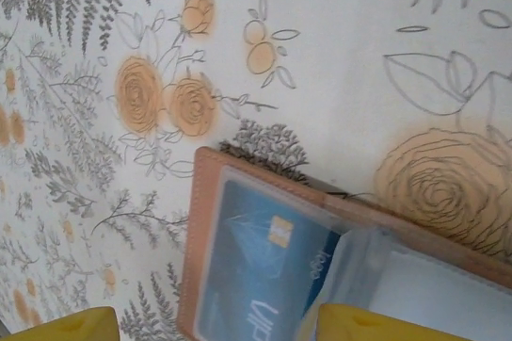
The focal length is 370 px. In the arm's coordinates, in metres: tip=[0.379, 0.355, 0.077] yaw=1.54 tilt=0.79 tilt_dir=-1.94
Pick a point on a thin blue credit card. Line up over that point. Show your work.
Thin blue credit card: at (272, 250)
Spot straight below the gripper: (314, 263)
Error right in the image ≈ -0.018 m
Error up in the image ≈ 0.000 m
Image right, in the arm's axes = (cos(yaw), sin(yaw)) = (cos(1.54), sin(1.54)) = (0.031, 1.000)
Image up, in the arm's axes = (-sin(yaw), cos(yaw)) = (-1.000, 0.031)
Move = error right · image right + error up · image up = -0.018 · (0.031, 1.000) + 0.000 · (-1.000, 0.031) = (-0.001, -0.018) m
Target = tip + move = (0.379, 0.355) + (-0.001, -0.018) = (0.378, 0.337) m
Length of the move = √((-0.001)² + (-0.018)²) = 0.018 m
Lined up before moving (within 0.02 m)? 0.018 < 0.02, so yes
